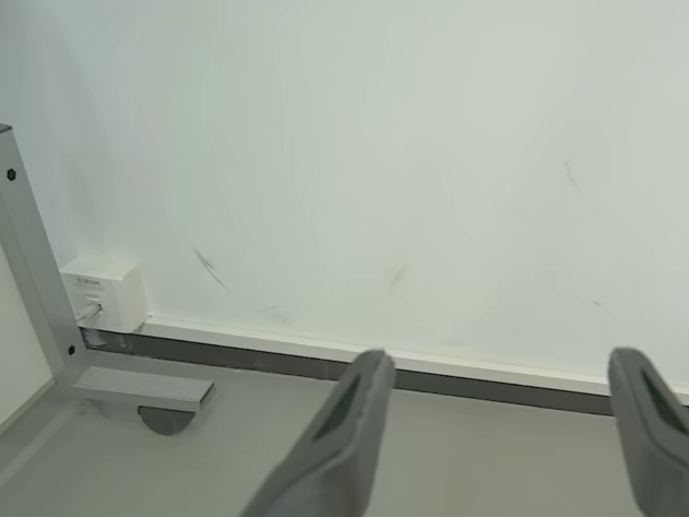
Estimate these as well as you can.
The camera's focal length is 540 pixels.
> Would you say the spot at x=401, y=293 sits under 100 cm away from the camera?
Yes
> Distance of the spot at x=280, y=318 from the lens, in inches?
~33.1 in
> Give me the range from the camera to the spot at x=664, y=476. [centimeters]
~6.8 cm
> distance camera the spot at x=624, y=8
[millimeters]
~538 mm
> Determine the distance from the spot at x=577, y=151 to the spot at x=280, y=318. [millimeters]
~484 mm
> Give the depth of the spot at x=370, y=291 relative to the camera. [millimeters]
~776 mm
